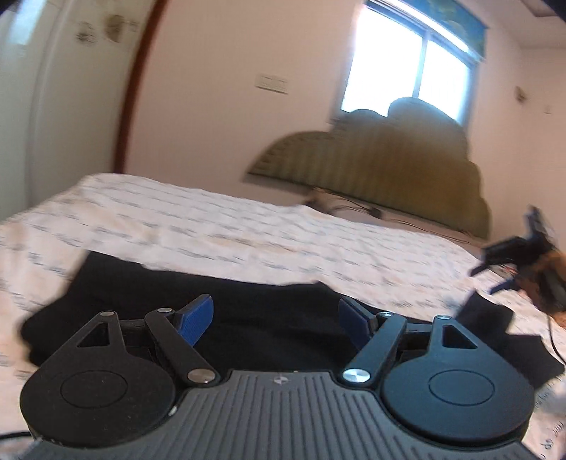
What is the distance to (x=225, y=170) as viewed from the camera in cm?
141.9

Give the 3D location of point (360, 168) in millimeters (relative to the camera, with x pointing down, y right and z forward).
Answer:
(-397, 476, 1464)

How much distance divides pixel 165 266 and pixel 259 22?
4.938 ft

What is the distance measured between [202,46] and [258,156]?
74.8 centimetres

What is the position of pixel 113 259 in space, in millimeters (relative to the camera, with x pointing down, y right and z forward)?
(28, -196, 268)

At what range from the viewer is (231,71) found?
123.0 cm

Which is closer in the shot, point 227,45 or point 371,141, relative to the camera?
point 227,45

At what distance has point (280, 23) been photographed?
1.150 m

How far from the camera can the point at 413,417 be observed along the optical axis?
41 millimetres

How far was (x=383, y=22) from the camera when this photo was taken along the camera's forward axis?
1.203 metres

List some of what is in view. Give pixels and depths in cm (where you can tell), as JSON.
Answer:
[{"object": "white printed sheet", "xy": [212, 226], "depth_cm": 47.3}, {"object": "olive padded headboard", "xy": [382, 166], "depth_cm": 147.2}, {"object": "dark cable", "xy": [552, 339]}, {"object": "bright window", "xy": [406, 70]}]

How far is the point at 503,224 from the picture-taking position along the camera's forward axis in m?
1.791

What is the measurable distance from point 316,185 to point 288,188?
15.8 centimetres

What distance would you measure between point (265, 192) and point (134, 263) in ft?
4.067

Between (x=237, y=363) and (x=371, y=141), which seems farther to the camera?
(x=371, y=141)

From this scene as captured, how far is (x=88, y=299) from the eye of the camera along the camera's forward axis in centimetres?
20.7

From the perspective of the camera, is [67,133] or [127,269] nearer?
[127,269]

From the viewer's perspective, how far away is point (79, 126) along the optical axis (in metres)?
0.795
